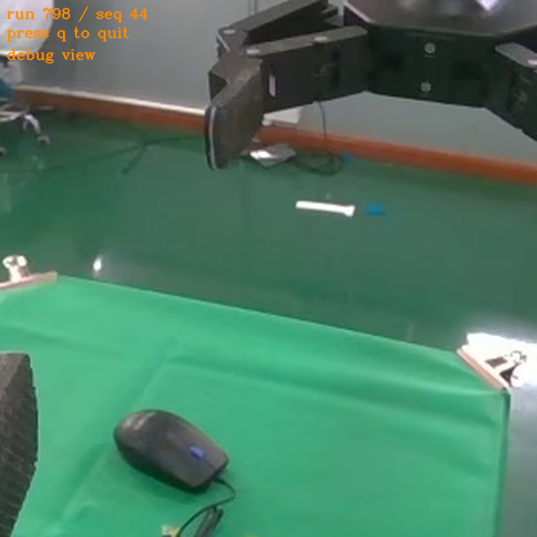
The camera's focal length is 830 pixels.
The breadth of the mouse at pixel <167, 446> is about 6 cm.
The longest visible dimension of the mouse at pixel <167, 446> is 10 cm.
